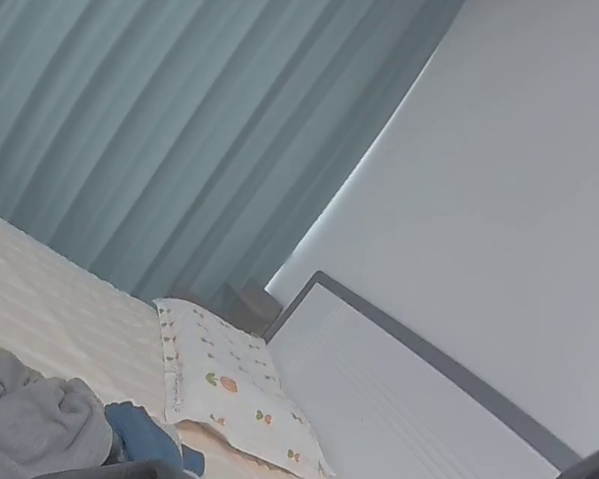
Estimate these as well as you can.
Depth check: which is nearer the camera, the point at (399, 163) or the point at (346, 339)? The point at (346, 339).
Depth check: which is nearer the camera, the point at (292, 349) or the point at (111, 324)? The point at (111, 324).
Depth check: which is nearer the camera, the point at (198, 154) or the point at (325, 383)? The point at (325, 383).
